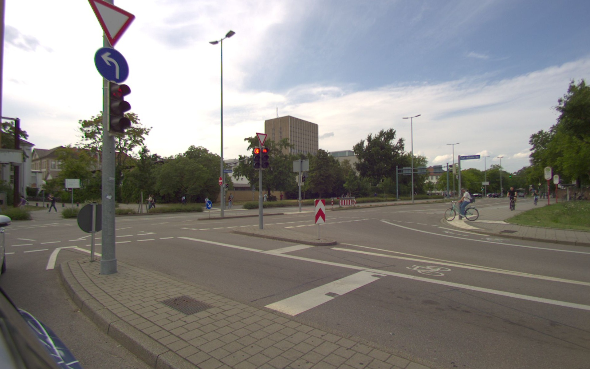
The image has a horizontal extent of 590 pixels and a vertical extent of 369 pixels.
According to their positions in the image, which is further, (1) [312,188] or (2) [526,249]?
(1) [312,188]

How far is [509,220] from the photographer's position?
50.9 ft

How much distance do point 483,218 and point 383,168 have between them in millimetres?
63339

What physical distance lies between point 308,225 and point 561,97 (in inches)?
863

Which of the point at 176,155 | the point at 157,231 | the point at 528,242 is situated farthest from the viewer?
the point at 176,155

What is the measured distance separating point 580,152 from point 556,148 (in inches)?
131

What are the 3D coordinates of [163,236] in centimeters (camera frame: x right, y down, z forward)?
(-458, 187, 1109)

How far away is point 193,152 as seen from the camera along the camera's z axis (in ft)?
136

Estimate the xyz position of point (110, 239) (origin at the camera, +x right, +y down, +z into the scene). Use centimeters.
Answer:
(-615, 186, 1047)

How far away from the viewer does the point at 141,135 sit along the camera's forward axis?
5894 centimetres

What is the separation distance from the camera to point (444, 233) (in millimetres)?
12738

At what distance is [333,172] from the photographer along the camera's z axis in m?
69.3

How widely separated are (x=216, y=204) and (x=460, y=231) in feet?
129

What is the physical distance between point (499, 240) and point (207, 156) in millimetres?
34795

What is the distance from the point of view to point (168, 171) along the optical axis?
3910cm

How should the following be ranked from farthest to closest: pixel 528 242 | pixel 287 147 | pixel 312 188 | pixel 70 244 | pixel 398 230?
pixel 312 188 > pixel 287 147 > pixel 398 230 > pixel 528 242 > pixel 70 244

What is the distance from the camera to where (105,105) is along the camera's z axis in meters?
5.19

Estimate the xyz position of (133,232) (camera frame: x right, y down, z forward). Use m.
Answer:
(-6.56, 1.98, 12.82)

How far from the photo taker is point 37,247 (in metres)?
8.97

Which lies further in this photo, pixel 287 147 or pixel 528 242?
pixel 287 147

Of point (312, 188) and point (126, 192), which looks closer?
point (126, 192)

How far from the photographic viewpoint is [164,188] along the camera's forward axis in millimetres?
42908

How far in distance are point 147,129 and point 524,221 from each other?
2389 inches
